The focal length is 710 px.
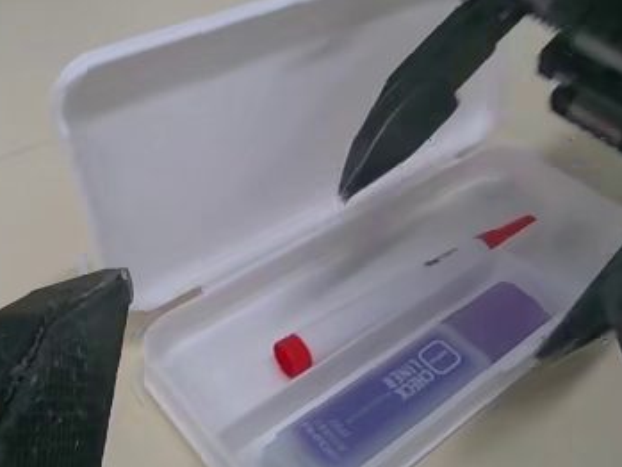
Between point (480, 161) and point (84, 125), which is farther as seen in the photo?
point (480, 161)

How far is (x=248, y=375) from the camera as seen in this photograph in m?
0.24

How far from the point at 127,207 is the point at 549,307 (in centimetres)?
16.6

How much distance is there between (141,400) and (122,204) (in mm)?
67

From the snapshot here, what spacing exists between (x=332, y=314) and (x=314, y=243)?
1.26 inches

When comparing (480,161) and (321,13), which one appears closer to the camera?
(321,13)

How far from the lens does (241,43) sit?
224 millimetres

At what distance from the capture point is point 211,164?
0.24m

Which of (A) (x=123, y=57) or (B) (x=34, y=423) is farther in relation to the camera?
(A) (x=123, y=57)

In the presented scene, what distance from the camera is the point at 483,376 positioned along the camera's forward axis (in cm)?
23.8

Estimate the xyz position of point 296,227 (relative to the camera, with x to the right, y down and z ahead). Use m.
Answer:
(-0.006, -0.002, 0.288)

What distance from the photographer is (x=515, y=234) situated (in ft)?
1.01

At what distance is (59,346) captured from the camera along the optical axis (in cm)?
7.6

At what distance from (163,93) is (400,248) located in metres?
0.12

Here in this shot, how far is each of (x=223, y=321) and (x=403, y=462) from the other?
0.274ft

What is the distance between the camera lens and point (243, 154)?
25.2 cm

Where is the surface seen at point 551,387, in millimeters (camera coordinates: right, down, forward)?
(86, 55, 249)

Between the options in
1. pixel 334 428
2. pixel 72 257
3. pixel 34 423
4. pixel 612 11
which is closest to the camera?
pixel 34 423

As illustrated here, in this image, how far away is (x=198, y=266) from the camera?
0.855 ft

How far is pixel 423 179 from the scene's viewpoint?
31.2 centimetres

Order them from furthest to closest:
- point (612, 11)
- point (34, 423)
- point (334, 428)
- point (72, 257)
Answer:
point (72, 257) → point (334, 428) → point (612, 11) → point (34, 423)

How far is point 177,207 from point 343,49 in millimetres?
84

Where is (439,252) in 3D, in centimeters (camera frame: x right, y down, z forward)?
(5.4, 0.8, 29.6)
